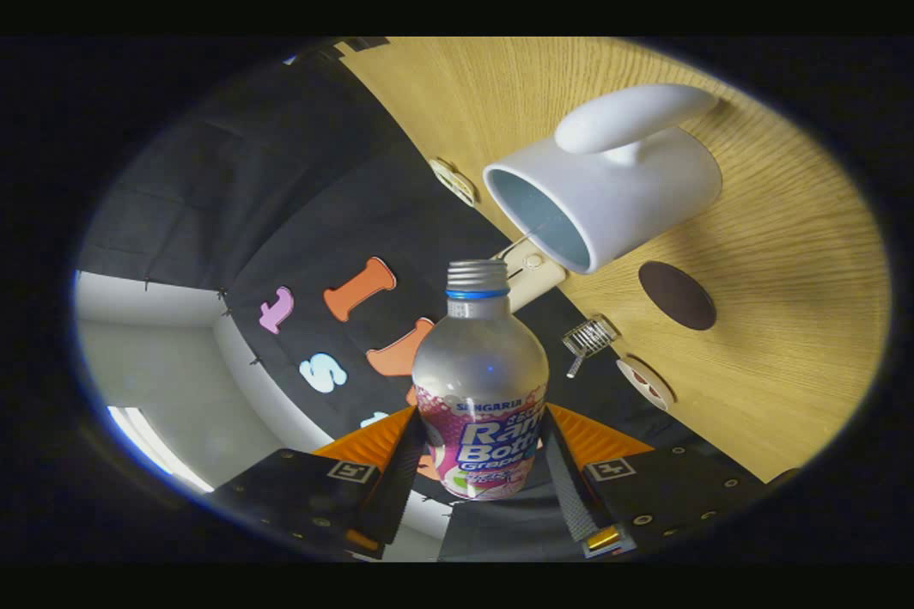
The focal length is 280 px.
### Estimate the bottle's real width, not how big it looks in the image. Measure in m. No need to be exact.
roughly 0.06 metres

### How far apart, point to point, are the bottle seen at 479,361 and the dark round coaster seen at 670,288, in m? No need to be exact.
roughly 0.17 metres

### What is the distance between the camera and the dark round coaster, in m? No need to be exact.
roughly 0.17 metres

